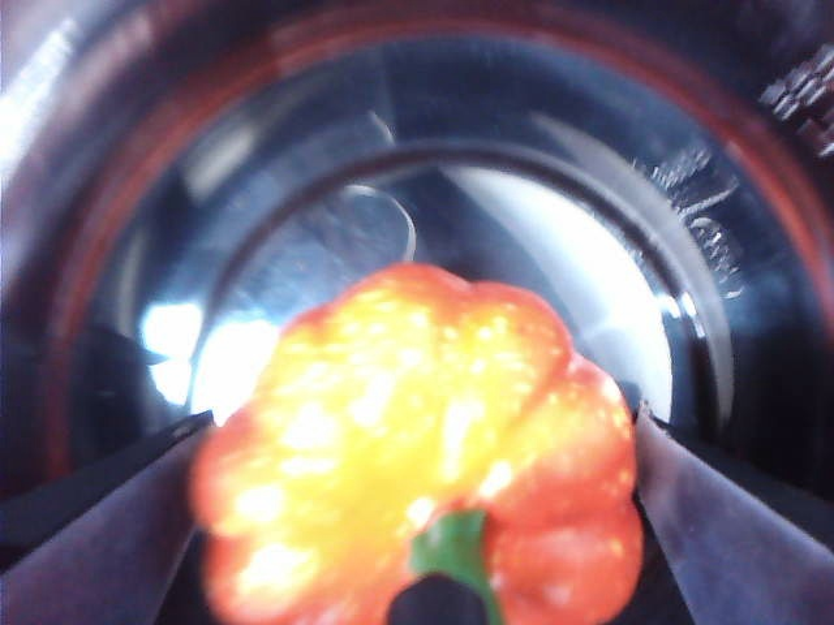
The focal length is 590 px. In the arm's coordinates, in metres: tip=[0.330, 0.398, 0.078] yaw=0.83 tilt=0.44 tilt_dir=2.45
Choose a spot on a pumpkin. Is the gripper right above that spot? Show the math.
Pumpkin: pixel (417, 444)
Going straight down, the gripper lands at: (426, 424)
Gap right in the picture ≈ 0.000 m
Gap up in the picture ≈ 0.003 m
Picture right, in the arm's axes = (cos(yaw), sin(yaw)) = (cos(0.83), sin(0.83)) = (0.675, 0.738)
Picture up, in the arm's axes = (-sin(yaw), cos(yaw)) = (-0.738, 0.675)
Move = gap right · picture right + gap up · picture up = 0.000 · (0.675, 0.738) + 0.003 · (-0.738, 0.675) = (-0.002, 0.002) m
Goal = tip + move = (0.330, 0.398) + (-0.002, 0.002) = (0.328, 0.400) m
Length of the move = √((-0.002)² + 0.002²) = 0.003 m
Lined up (within 0.02 m)? 0.003 < 0.02, so yes
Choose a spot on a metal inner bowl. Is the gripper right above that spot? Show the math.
Metal inner bowl: pixel (392, 195)
Going straight down, the gripper lands at: (426, 424)
Gap right in the picture ≈ -0.009 m
Gap up in the picture ≈ 0.058 m
Picture right, in the arm's axes = (cos(yaw), sin(yaw)) = (cos(0.83), sin(0.83)) = (0.675, 0.738)
Picture up, in the arm's axes = (-sin(yaw), cos(yaw)) = (-0.738, 0.675)
Move = gap right · picture right + gap up · picture up = -0.009 · (0.675, 0.738) + 0.058 · (-0.738, 0.675) = (-0.049, 0.033) m
Goal = tip + move = (0.330, 0.398) + (-0.049, 0.033) = (0.281, 0.431) m
Length of the move = √((-0.049)² + 0.033²) = 0.059 m
Lined up (within 0.02 m)? 0.059 ≥ 0.02, so no
